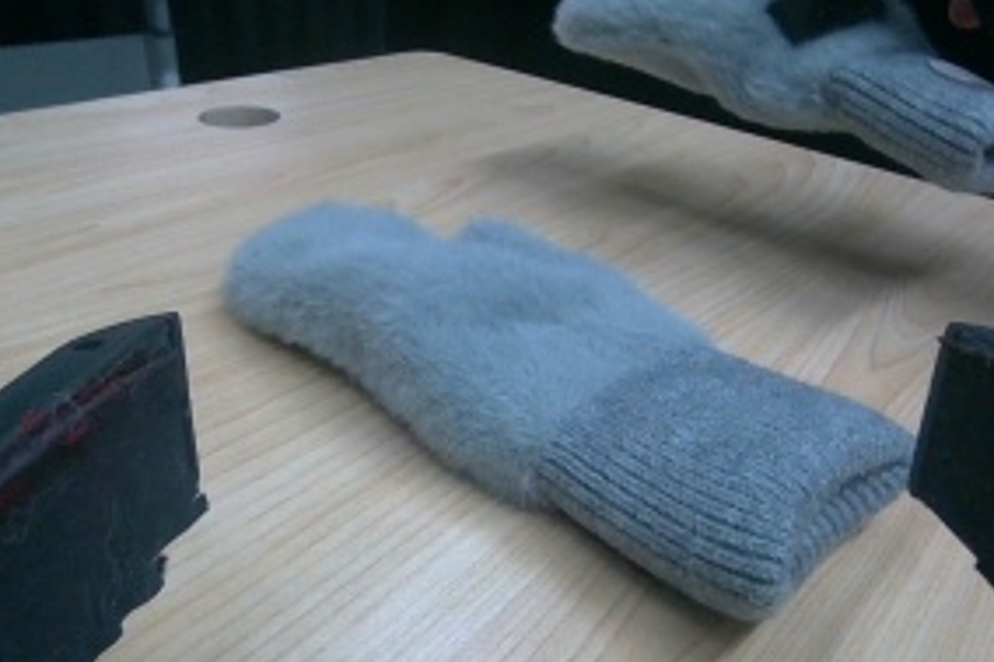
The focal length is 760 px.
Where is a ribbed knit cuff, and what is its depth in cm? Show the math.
Location: (722, 471)
Endpoints: (611, 386), (835, 542)
Size in pixels = √((835 − 611)² + (542 − 386)²) = 273 px
True size ≈ 6.3 cm
Depth = focal length × true size ÷ size in pixels = 760 × 6.3 ÷ 273 = 17.5 cm
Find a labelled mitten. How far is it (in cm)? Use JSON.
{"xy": [561, 390], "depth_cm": 20.3}
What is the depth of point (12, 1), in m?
1.045
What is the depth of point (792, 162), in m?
0.474
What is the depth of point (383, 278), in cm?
23.1
